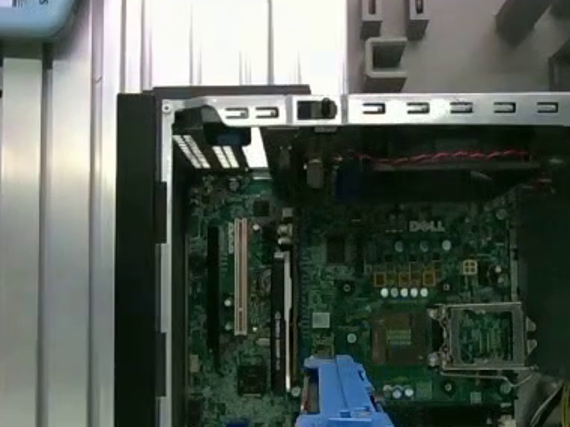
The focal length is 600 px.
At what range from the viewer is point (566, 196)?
0.37 m

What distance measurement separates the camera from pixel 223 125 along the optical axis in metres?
0.31

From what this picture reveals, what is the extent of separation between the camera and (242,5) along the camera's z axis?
1.661 feet

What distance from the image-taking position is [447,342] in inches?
17.04

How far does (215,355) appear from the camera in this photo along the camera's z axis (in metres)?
0.44

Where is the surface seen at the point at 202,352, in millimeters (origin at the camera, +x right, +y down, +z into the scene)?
(-62, 104, 441)

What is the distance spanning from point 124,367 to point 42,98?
29.6cm

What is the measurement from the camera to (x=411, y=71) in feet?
1.59

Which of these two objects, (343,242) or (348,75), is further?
(348,75)

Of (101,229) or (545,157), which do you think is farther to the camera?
(101,229)

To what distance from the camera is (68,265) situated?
476mm

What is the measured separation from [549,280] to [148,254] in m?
0.27

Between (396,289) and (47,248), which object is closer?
(396,289)

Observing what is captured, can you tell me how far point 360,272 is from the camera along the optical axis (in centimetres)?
44.6

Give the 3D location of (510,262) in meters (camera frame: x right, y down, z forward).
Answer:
(0.171, 0.037, 0.445)

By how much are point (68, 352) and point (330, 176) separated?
246 millimetres

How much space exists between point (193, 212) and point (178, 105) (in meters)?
0.15

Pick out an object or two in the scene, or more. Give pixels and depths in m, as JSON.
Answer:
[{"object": "green circuit board", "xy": [387, 314], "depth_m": 0.440}]
